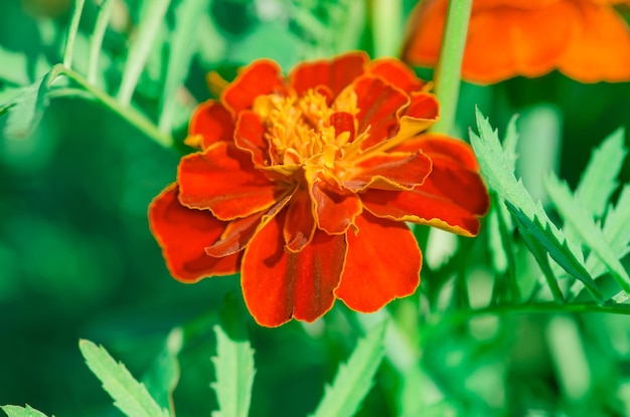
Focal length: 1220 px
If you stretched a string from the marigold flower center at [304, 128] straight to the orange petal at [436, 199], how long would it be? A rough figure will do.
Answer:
21 mm
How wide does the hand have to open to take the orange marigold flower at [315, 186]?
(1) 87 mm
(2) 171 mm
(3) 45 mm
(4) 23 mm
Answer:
(3) 45 mm
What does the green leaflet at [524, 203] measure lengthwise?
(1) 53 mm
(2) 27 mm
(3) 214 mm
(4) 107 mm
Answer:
(2) 27 mm
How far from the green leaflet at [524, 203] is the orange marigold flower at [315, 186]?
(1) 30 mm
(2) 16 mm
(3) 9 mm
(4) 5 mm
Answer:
(1) 30 mm
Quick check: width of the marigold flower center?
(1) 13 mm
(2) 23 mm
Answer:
(1) 13 mm
